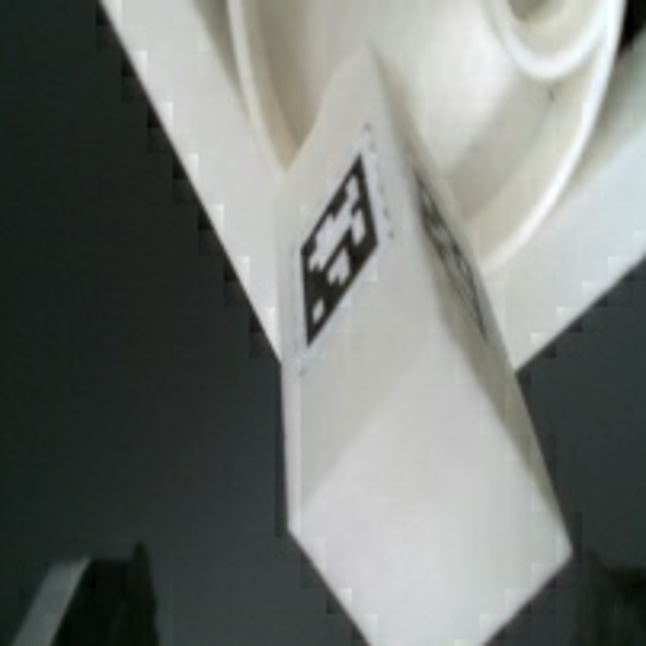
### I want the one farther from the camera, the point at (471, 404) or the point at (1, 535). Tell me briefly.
The point at (1, 535), I'd say.

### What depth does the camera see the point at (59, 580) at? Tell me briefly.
I'd say 77mm.

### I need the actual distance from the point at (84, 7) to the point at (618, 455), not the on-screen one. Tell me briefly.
Estimated: 218mm.

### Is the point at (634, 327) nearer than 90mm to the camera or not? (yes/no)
No.

